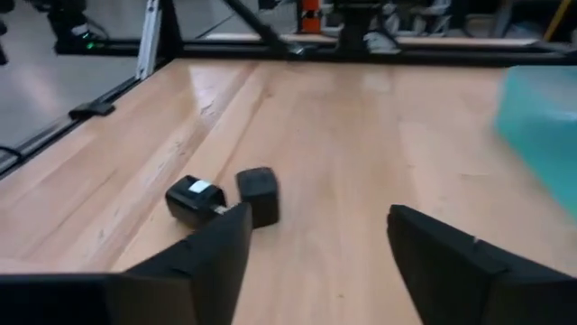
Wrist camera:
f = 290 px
find the forward offset of the black adapter at (194, 199) from the fingertips along the gripper's pointing direction
A: 2 inches B: 4 inches C: 3 inches
Answer: B: 4 inches
side-to-side offset of the black adapter at (194, 199) from fingertips
A: 3 inches to the left B: 3 inches to the right
Answer: A: 3 inches to the left
